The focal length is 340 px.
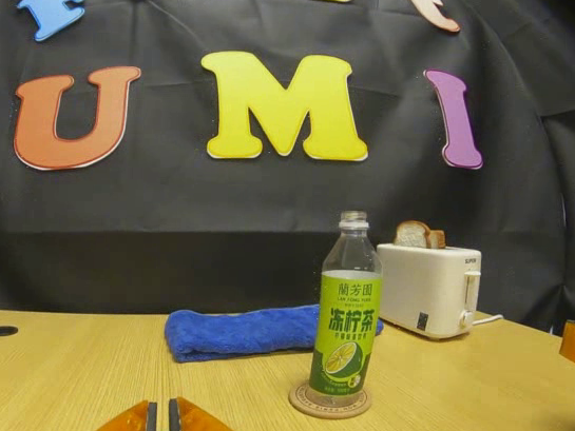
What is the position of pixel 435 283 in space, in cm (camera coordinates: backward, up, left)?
(-49.8, -10.7, -24.6)

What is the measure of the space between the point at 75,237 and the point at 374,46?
36.10 inches

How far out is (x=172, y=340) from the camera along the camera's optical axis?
0.425 meters

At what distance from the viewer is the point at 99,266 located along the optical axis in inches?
23.07

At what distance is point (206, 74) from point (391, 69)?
0.477 metres

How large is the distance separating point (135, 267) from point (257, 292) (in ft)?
0.830

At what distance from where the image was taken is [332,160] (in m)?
0.714

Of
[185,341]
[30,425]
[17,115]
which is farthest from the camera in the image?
[17,115]

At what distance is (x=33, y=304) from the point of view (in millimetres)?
550

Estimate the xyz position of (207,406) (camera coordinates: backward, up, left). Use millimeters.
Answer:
(-281, -215, 66)

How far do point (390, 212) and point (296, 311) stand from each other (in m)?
0.329

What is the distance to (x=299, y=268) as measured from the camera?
678 millimetres

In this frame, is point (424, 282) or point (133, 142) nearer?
point (424, 282)

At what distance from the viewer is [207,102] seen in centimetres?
68.7

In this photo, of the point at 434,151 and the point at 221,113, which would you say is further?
the point at 434,151

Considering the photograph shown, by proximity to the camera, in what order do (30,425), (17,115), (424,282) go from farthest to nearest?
(17,115) → (424,282) → (30,425)

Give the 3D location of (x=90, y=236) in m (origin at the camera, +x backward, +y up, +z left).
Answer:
(-0.584, -0.040, 0.387)

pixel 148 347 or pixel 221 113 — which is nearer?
pixel 148 347

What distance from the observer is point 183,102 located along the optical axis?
0.678m

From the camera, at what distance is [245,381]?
0.350 metres

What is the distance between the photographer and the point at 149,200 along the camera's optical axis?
0.624 metres

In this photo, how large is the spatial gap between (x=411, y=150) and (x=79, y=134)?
0.756 meters

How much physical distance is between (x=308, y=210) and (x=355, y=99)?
325 millimetres
